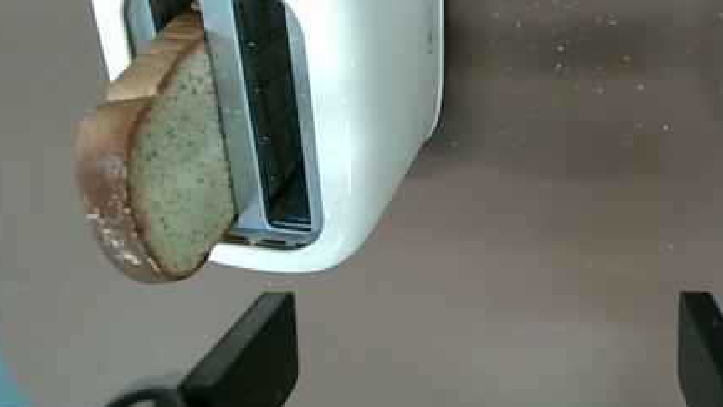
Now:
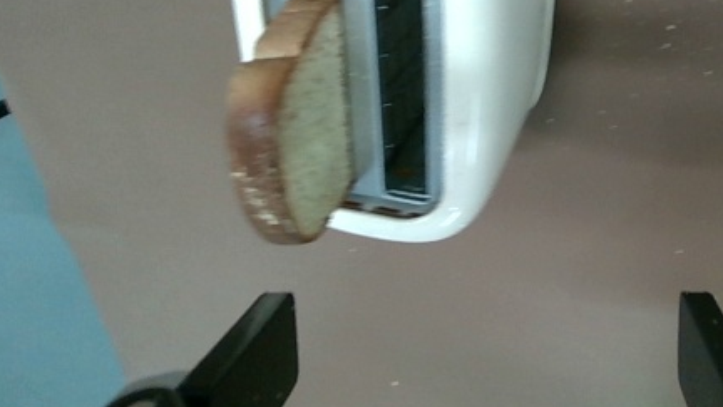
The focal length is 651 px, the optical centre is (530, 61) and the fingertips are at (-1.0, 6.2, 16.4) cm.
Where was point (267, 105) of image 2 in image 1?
[120, 146]
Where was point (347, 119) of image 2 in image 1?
[224, 155]
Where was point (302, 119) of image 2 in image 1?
[163, 158]
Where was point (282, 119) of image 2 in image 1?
[137, 159]
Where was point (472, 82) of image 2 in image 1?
[342, 113]
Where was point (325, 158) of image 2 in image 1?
[197, 194]
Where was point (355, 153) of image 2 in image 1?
[235, 187]
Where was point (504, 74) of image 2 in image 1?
[382, 102]
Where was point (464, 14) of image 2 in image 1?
[328, 47]
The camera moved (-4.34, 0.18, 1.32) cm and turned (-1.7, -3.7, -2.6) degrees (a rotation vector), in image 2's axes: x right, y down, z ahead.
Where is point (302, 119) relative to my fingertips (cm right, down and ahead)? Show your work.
In image 1: (163, 158)
Lens distortion: small
With the camera's turn undone = (163, 158) rotated by (1.7, 3.7, 2.6) degrees = (214, 120)
Disparity in x = 214 - 302 = -88 px
Pixels from centre = 214 - 530 = -316 px
Depth = (focal length * move right - pixels from centre * move ahead) / disparity = (651 * (-4.34) - (-316) * 1.32) / (-88) = (-2825.34 - (-417.12)) / (-88) = -2408.22 / (-88) = 27.4 cm
Right of the camera = (x - centre x) * depth / focal length = (302 - 530) * 27.4 / 651 = -9.6 cm
Down from the camera = (y - centre y) * depth / focal length = (119 - 61) * 27.4 / 651 = 2.4 cm
Offset = (right, down, depth) - fingertips = (-9.6, 2.4, 27.4) - (-1.0, 6.2, 16.4) = (-8.6, -3.8, 11.0) cm
Between the fingers? no
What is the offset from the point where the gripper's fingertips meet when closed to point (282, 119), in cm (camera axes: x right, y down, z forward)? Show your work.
In image 1: (137, 159)
Lens distortion: small
With the camera's turn undone = (137, 159) rotated by (1.7, 3.7, 2.6) degrees = (190, 120)
Disparity in x = 190 - 282 = -92 px
Pixels from centre = 190 - 530 = -340 px
Depth = (focal length * move right - pixels from centre * move ahead) / disparity = (651 * (-4.34) - (-340) * 1.32) / (-92) = (-2825.34 - (-448.8)) / (-92) = -2376.54 / (-92) = 25.8 cm
Right of the camera = (x - centre x) * depth / focal length = (282 - 530) * 25.8 / 651 = -9.8 cm
Down from the camera = (y - centre y) * depth / focal length = (119 - 61) * 25.8 / 651 = 2.3 cm
Offset = (right, down, depth) - fingertips = (-9.8, 2.3, 25.8) - (-1.0, 6.2, 16.4) = (-8.8, -3.9, 9.4) cm
Between the fingers? no
